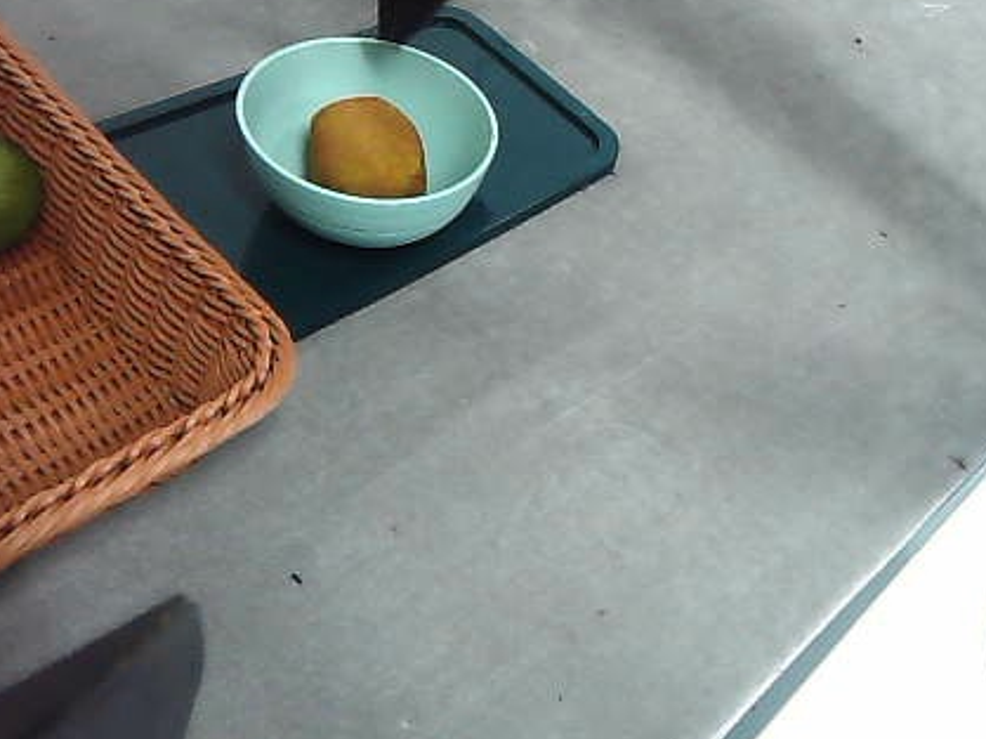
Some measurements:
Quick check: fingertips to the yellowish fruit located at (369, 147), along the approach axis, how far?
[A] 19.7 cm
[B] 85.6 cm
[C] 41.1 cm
[C]
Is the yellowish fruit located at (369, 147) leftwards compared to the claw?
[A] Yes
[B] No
[A]
